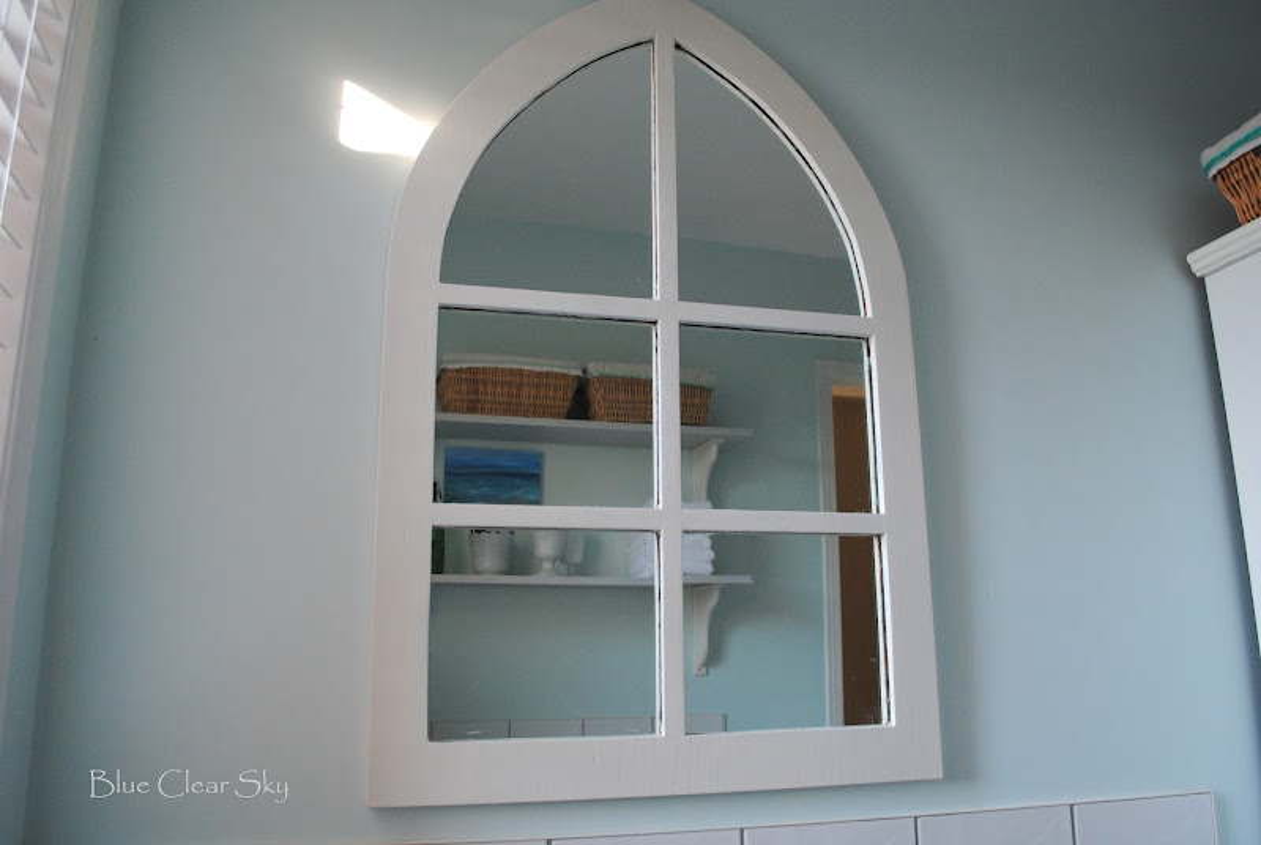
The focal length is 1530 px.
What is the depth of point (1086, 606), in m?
1.684
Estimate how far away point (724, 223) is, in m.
1.650
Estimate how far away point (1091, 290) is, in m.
1.785
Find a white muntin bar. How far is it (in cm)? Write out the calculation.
Location: (667, 387)
Opposite edges: (662, 32), (672, 737)
Size in pixels = sqrt((672 - 662)^2 + (737 - 32)^2) = 705 px
Physical size: about 73.0 cm
Distance from the camera = focal length * physical size / size in pixels = 1530 * 73.0 / 705 = 158.4 cm
